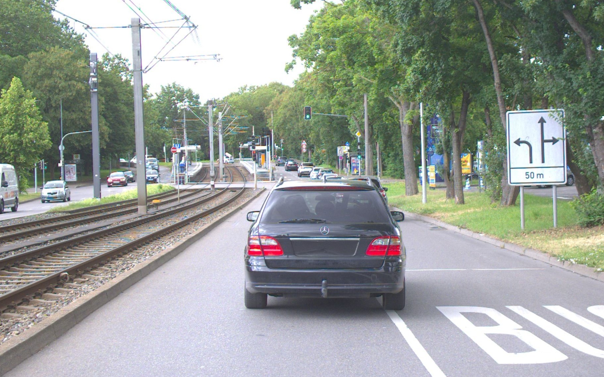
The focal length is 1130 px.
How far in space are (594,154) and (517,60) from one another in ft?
23.2

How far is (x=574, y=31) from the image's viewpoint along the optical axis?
82.4 ft

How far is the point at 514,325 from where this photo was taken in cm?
1172

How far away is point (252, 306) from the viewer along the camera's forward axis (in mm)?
12361

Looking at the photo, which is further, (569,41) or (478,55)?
(478,55)

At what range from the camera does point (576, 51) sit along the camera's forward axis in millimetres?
22624

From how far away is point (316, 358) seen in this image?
31.4ft

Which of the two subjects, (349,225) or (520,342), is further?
(349,225)

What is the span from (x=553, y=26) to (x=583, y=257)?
649cm

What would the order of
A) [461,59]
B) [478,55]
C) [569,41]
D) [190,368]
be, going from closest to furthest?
[190,368]
[569,41]
[478,55]
[461,59]

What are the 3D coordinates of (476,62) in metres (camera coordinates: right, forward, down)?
(5.83, 37.88, -4.18)

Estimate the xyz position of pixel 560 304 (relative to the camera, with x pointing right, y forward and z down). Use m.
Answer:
(3.10, 13.56, 1.38)

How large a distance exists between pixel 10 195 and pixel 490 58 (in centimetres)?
2923

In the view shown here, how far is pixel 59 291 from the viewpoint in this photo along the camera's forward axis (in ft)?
46.5

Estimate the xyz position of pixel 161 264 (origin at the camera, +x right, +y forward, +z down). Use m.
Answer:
(-2.19, 17.73, 1.19)

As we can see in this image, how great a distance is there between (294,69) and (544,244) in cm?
3793

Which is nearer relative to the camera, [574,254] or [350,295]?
[350,295]

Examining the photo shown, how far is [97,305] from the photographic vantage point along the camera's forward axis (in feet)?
40.3

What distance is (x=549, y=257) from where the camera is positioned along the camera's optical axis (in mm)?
20019

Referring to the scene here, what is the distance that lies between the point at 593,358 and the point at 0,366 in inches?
192

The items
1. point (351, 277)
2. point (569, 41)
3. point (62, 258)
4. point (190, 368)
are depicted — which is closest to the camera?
point (190, 368)

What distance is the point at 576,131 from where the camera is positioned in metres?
22.5

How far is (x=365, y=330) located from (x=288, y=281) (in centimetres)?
92
